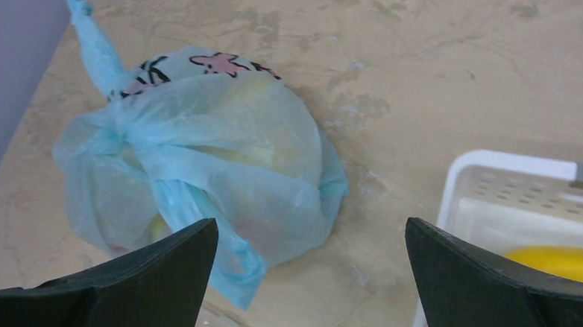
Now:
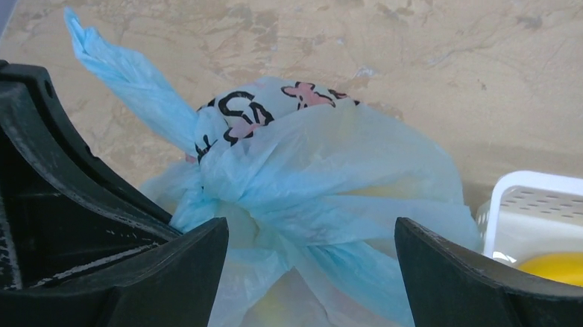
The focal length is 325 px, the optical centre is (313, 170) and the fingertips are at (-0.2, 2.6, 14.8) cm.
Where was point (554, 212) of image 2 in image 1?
[532, 202]
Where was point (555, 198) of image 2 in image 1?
[519, 181]
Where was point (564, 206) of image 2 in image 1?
[535, 192]
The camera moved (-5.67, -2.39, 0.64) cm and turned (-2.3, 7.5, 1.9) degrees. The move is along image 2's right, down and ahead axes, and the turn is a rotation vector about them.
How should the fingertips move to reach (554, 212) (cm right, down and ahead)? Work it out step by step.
Match in image 1: (532, 202)
Lens distortion: small
Without the rotation = (532, 202) rotated by (2.3, -7.5, -1.9) degrees = (475, 181)
Disparity in x = 475 - 554 = -79 px
Pixels from centre = 475 - 313 = 162 px
Depth = (focal length · move right - pixels from centre · move ahead) / disparity = (325 · (-5.67) - 162 · 0.64) / (-79) = (-1842.75 - 103.68) / (-79) = -1946.43 / (-79) = 24.6 cm
Right of the camera ≈ 18.5 cm
Down from the camera ≈ 3.2 cm
Offset = (right, down, depth) - fingertips = (18.5, 3.2, 24.6) - (-0.2, 2.6, 14.8) = (18.7, 0.6, 9.8) cm
Between the fingers? no
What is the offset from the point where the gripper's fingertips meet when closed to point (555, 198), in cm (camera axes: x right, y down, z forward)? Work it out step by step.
Match in image 1: (519, 181)
Lens distortion: small
Without the rotation = (519, 181) rotated by (2.3, -7.5, -1.9) degrees = (464, 162)
Disparity in x = 464 - 555 = -91 px
Pixels from centre = 464 - 313 = 151 px
Depth = (focal length · move right - pixels from centre · move ahead) / disparity = (325 · (-5.67) - 151 · 0.64) / (-91) = (-1842.75 - 96.64) / (-91) = -1939.39 / (-91) = 21.3 cm
Right of the camera ≈ 16.1 cm
Down from the camera ≈ 1.9 cm
Offset = (right, down, depth) - fingertips = (16.1, 1.9, 21.3) - (-0.2, 2.6, 14.8) = (16.3, -0.7, 6.5) cm
Between the fingers? no
